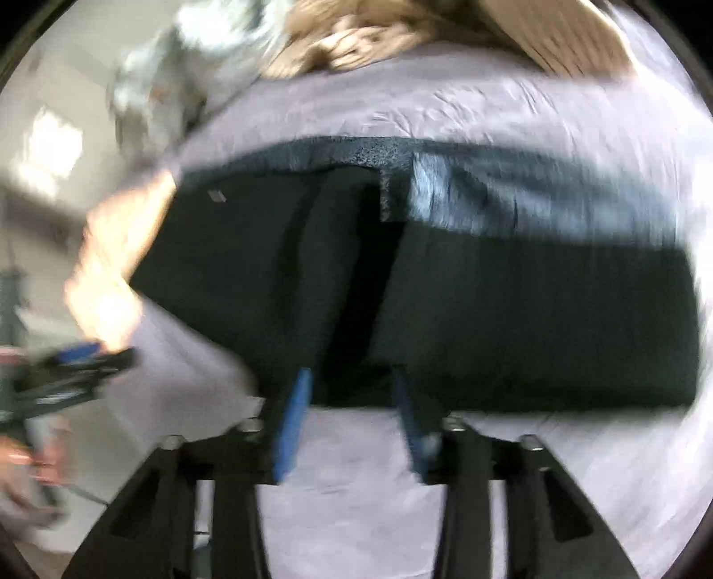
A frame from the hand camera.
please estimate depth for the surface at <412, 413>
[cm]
8.8

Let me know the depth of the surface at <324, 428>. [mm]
170

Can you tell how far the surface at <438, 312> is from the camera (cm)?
14.4

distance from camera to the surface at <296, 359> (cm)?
18.6

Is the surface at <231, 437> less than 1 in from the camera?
no

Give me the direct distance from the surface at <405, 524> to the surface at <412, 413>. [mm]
114

